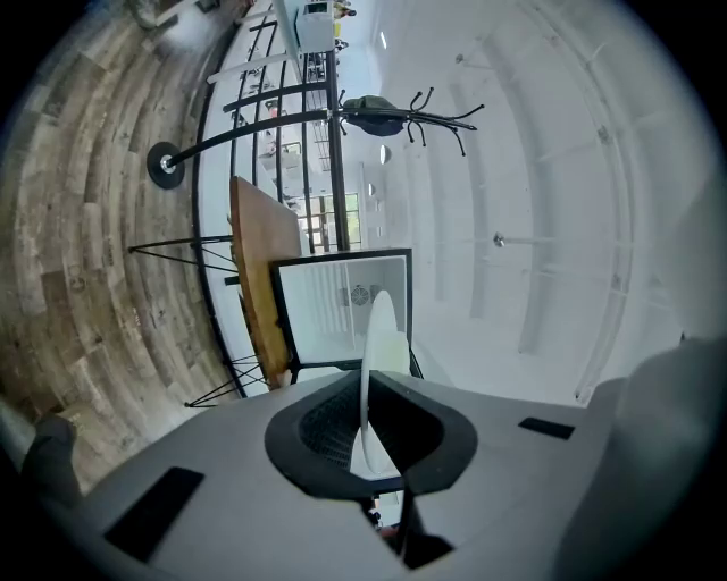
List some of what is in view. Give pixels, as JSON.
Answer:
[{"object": "plate", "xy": [376, 330]}, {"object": "open fridge", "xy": [340, 303]}]

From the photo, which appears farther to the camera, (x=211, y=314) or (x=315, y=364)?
(x=211, y=314)

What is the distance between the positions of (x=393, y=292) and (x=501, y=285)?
3.94 m

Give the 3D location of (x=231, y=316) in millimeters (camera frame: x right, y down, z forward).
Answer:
(-1560, 291, 1709)

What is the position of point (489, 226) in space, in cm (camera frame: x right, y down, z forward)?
(293.3, -153.3, 338.0)

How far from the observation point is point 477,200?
348.5cm

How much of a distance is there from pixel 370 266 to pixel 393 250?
6.82 inches

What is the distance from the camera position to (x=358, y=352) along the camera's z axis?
3.245 feet

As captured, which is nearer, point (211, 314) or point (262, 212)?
point (262, 212)

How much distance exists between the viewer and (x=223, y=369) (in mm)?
1503

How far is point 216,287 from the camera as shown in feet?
4.96

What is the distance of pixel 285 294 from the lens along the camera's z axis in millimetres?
853

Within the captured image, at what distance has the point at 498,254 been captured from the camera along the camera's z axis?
3.33m

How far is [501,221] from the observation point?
9.801ft

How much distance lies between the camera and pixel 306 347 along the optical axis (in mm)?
962

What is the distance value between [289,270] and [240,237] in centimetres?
29.3

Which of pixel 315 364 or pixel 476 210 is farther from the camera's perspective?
pixel 476 210

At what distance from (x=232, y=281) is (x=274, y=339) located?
57.22 inches
